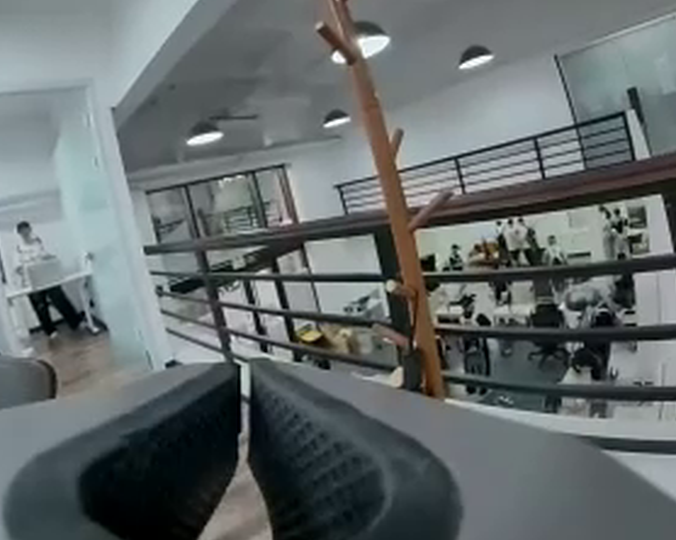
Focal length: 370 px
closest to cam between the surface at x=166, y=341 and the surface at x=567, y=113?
the surface at x=166, y=341
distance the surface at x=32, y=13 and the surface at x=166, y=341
about 9.5 feet
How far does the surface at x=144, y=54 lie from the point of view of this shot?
about 6.0 feet
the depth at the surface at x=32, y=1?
about 5.4 feet
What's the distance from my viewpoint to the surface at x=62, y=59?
about 6.4 feet
